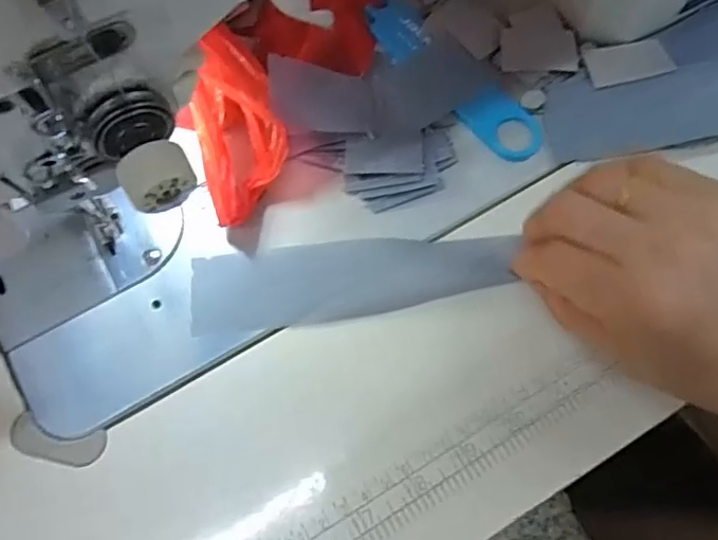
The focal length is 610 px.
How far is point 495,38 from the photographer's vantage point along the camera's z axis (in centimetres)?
32.2

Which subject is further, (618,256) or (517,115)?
(517,115)

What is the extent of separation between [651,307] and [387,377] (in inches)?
4.43

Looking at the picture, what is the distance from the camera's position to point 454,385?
0.273 m

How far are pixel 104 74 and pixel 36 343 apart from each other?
6.37 inches

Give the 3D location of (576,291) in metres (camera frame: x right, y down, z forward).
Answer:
(0.083, 0.008, 0.234)

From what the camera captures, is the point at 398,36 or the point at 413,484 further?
the point at 398,36

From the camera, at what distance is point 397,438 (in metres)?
0.267

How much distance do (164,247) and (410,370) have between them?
131mm

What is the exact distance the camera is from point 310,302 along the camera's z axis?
284 mm

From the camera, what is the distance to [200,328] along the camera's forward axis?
281 mm

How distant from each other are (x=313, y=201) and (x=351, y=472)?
128 mm

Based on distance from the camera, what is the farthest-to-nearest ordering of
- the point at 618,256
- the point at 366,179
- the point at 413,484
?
the point at 366,179 → the point at 413,484 → the point at 618,256

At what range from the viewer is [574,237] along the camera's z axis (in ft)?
0.787

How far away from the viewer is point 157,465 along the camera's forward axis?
0.870 ft

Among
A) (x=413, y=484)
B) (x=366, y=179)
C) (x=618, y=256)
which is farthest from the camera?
(x=366, y=179)

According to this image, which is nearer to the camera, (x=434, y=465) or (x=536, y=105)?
(x=434, y=465)

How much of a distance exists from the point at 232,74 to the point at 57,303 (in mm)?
134

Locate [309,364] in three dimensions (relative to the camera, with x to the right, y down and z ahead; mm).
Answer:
(-23, 43, 276)

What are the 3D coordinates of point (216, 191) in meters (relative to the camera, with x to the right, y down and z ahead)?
(-0.066, -0.037, 0.282)

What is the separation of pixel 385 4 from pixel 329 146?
0.095 meters

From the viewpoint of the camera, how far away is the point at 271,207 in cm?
29.9

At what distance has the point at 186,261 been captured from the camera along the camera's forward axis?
0.291 meters
